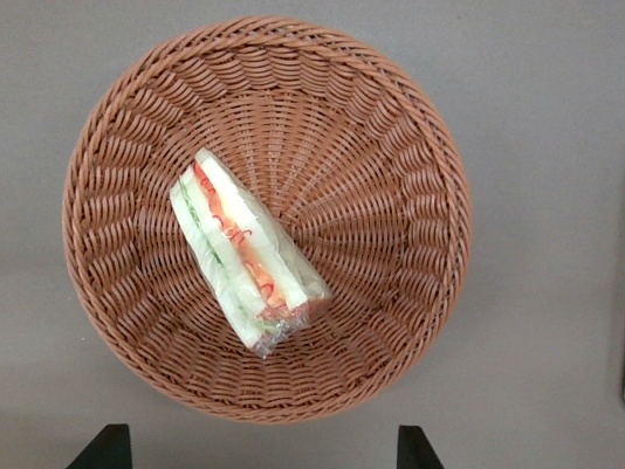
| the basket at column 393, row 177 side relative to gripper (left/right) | right |
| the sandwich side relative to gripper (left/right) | left |
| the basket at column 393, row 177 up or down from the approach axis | up |
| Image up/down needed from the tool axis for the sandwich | up |
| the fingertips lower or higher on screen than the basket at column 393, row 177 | lower |
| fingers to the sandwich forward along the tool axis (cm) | 13 |
